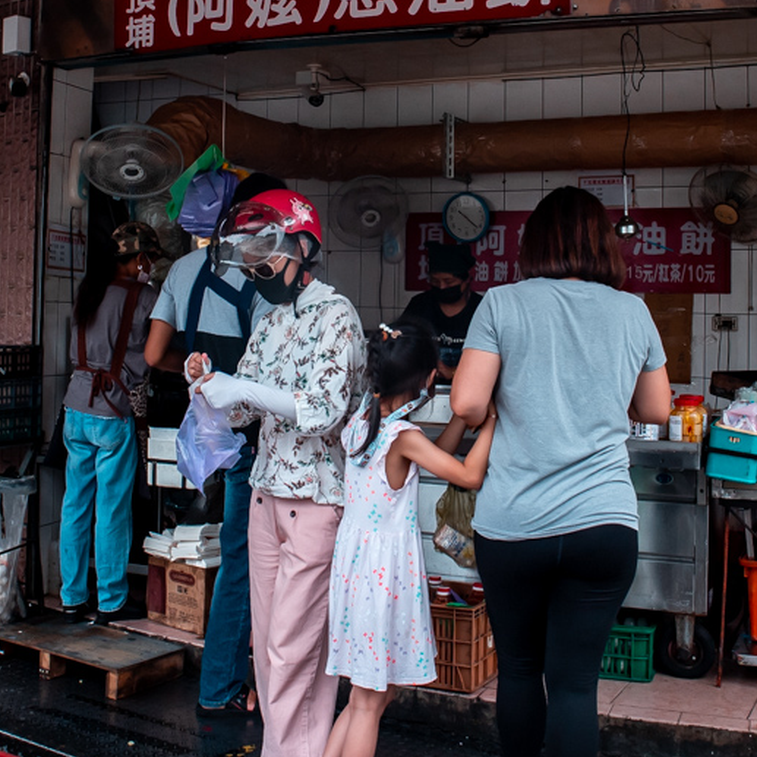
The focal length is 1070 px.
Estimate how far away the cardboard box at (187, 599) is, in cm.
516.8
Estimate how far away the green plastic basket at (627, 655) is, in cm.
477.3
